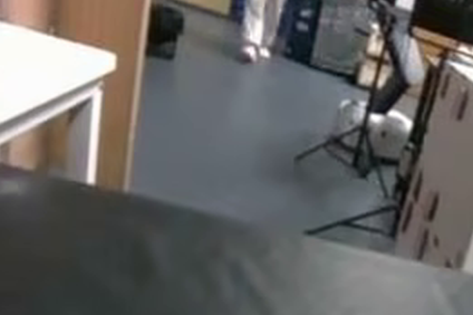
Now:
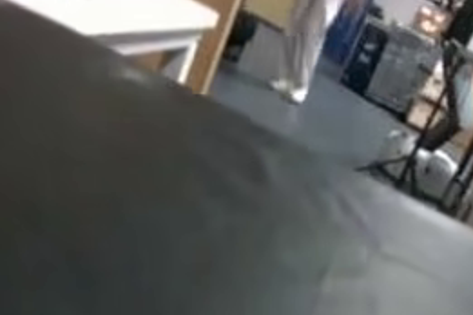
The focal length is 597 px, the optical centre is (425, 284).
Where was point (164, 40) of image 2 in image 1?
[61, 103]
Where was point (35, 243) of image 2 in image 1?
out of view
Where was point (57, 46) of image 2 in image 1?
out of view
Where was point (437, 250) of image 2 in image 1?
[334, 296]
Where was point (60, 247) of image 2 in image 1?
out of view
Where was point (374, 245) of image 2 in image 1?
out of view
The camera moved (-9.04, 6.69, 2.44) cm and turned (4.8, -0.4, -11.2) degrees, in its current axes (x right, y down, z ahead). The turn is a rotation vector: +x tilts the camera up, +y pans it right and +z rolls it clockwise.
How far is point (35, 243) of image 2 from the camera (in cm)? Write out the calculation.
Match in image 1: out of view, so can't triangulate
Depth ≈ 25.2 cm
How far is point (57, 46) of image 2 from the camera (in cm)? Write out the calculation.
Match in image 1: out of view, so can't triangulate
Depth ≈ 46.9 cm
